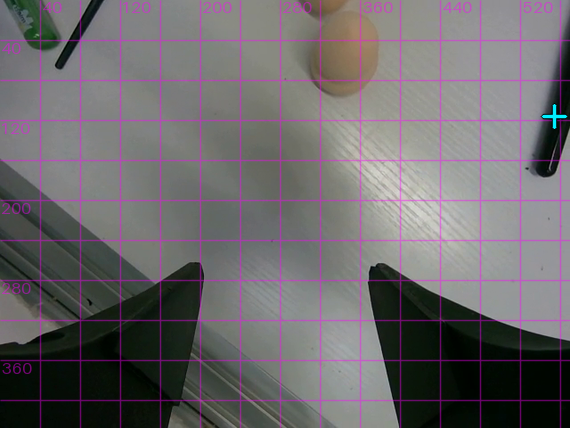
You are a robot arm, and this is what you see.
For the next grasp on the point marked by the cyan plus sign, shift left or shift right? I'm going with right.
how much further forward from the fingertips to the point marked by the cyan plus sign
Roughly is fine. About 0.10 meters, forward only.
